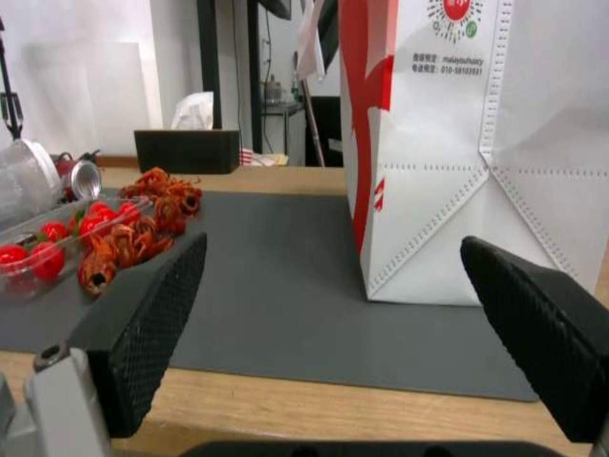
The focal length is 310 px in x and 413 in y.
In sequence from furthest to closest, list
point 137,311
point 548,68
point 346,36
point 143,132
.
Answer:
point 143,132
point 346,36
point 548,68
point 137,311

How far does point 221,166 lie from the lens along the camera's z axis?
727mm

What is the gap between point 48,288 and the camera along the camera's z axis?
30.7cm

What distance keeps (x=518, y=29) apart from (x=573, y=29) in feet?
0.11

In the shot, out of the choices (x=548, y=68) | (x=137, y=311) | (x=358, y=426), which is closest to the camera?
(x=137, y=311)

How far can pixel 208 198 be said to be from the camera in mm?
559

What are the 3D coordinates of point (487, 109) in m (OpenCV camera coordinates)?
(0.141, -0.069, 0.235)

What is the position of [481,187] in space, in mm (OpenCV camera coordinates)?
(143, -25, 247)

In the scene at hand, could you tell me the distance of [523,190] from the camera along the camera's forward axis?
0.24 meters

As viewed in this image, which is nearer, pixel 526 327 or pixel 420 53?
pixel 526 327

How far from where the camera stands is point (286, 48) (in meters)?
2.57

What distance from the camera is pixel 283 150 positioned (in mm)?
1876

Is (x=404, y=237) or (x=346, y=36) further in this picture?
(x=346, y=36)

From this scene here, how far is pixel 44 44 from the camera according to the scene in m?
0.81

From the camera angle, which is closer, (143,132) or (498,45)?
(498,45)

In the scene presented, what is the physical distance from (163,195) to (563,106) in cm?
48.6

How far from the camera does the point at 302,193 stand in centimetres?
58.8

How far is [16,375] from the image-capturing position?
215 millimetres

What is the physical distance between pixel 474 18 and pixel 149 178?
0.52 meters

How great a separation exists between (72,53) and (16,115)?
0.594 ft

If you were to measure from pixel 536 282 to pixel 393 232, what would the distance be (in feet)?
0.56

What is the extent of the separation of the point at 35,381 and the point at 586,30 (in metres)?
0.32

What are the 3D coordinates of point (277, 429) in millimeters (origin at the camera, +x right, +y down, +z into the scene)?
(-15, 85, 173)
